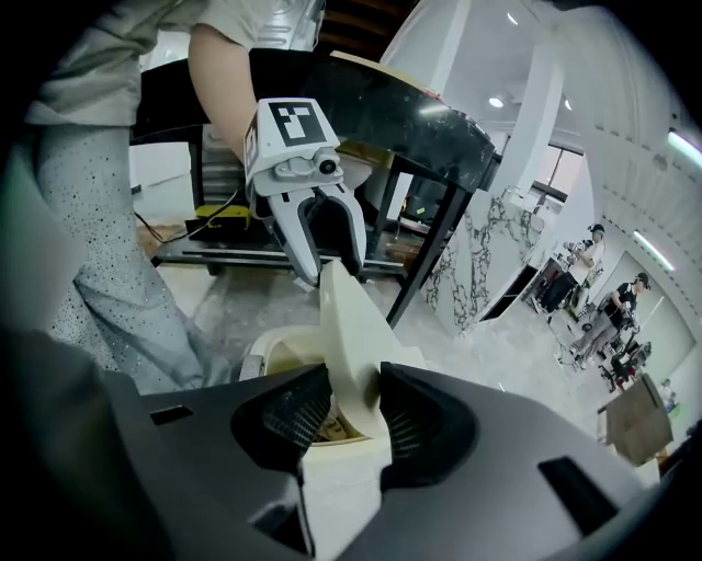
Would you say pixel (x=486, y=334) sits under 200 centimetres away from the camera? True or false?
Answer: true
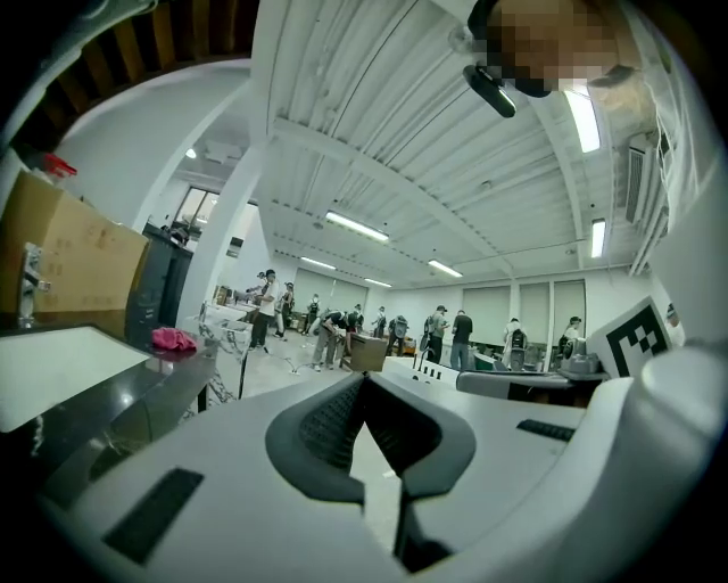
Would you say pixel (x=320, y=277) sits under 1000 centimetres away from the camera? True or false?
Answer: true
